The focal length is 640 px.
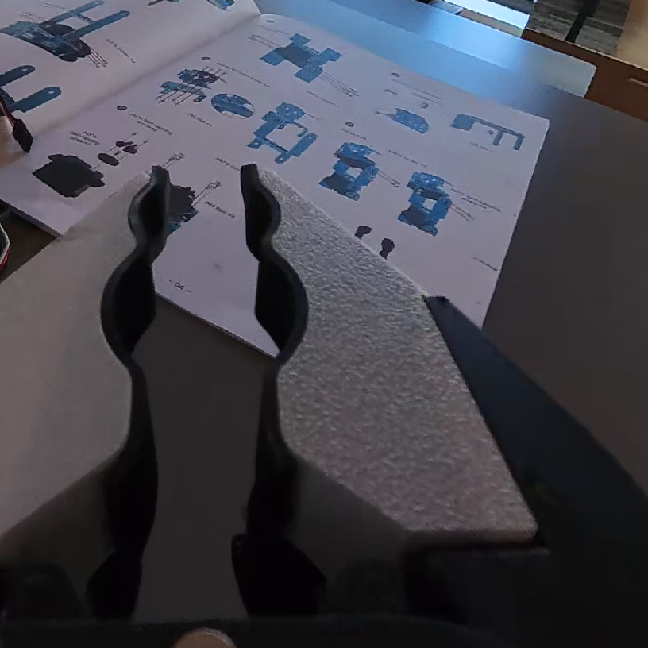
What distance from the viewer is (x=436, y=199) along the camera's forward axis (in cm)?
32.4

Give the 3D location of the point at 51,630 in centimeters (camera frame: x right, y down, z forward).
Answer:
(-2.3, 2.5, 5.4)

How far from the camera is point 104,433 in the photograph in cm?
7.4

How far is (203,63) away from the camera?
35.2 centimetres

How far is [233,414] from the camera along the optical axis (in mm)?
206

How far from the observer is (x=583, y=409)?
0.831ft

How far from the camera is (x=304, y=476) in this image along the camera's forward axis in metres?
0.07

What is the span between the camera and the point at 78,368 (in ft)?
0.26

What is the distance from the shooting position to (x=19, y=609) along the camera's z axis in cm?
5.8

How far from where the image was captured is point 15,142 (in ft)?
0.85
